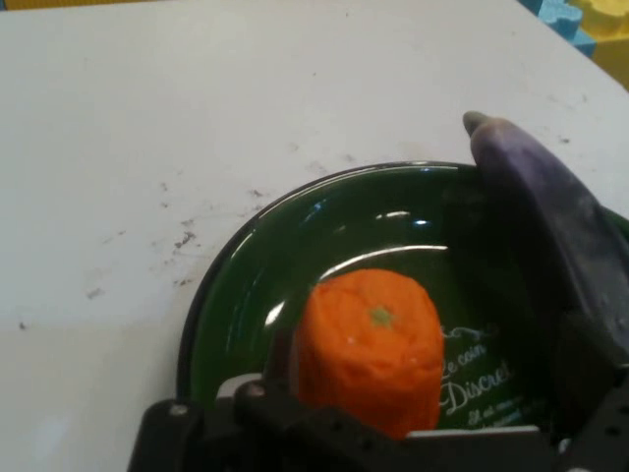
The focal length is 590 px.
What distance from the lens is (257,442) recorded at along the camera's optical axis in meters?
0.12

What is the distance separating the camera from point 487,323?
0.27 metres

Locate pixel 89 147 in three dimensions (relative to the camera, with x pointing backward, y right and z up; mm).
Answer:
(-336, -126, 49)

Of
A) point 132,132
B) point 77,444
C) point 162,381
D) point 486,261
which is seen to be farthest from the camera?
point 132,132

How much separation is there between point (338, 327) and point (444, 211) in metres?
0.12

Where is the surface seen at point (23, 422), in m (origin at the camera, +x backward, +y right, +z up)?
(-0.221, -0.108, -0.069)

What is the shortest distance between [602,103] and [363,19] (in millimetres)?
192

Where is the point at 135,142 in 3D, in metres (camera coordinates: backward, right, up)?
(-0.344, -0.104, 0.054)

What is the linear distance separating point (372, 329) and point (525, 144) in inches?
4.97

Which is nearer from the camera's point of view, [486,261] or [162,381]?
[162,381]

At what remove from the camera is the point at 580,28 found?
108.6 cm

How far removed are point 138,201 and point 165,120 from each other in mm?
73

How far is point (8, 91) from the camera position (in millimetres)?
366

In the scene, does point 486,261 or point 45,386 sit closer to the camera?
point 45,386

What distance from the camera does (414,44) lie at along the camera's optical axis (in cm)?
45.9

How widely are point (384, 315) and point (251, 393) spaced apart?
8.6 cm

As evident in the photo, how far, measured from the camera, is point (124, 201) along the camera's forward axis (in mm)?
308

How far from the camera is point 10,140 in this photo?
334 mm

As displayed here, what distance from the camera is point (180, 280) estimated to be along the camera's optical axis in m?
0.28

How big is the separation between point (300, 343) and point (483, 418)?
8.5 cm

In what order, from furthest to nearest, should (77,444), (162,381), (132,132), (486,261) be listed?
(132,132), (486,261), (162,381), (77,444)

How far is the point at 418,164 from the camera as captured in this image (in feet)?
0.96

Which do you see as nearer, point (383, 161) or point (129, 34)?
point (383, 161)
